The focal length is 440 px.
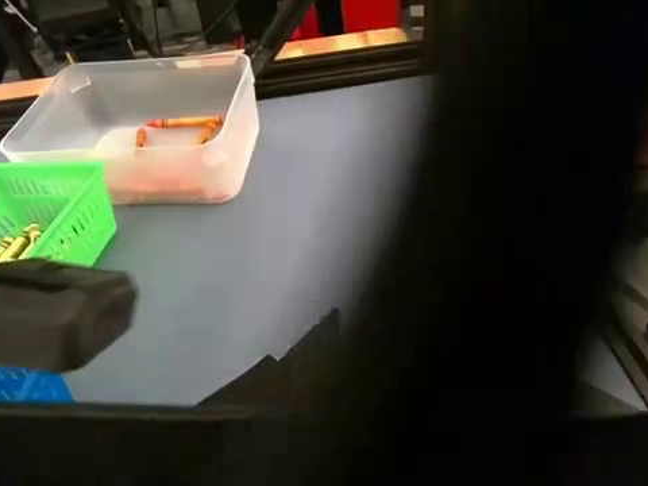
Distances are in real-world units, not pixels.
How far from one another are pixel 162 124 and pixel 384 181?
235 mm

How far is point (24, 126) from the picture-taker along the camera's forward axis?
36.2cm

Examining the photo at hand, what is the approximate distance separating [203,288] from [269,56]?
0.26 meters

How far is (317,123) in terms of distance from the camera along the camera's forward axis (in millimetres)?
434

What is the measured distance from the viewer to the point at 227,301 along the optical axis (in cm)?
29.2

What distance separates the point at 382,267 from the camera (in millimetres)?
298

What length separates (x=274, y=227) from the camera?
33.9 cm

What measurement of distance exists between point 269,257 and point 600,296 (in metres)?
0.22

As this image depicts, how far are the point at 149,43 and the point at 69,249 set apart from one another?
28.8 cm

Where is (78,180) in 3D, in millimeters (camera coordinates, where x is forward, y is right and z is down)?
(331, -184, -47)

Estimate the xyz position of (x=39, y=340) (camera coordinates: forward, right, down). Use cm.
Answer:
(10.8, -7.0, 2.4)

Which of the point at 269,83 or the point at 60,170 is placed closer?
the point at 60,170

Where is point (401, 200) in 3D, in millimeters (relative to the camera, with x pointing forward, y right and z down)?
(344, 61, -33)

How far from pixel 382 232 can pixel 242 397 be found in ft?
0.88

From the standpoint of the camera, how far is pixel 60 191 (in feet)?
1.11

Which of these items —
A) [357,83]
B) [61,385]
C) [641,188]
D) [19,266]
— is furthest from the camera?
[641,188]

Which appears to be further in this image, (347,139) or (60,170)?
(347,139)

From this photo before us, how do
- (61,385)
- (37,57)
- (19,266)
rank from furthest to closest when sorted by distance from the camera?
(37,57), (61,385), (19,266)

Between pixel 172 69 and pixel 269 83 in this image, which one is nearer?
pixel 172 69

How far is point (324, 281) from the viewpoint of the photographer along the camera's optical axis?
296mm

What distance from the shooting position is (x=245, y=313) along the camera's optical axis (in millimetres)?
283

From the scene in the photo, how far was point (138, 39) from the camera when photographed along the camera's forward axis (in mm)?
459

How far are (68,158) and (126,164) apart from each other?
42mm
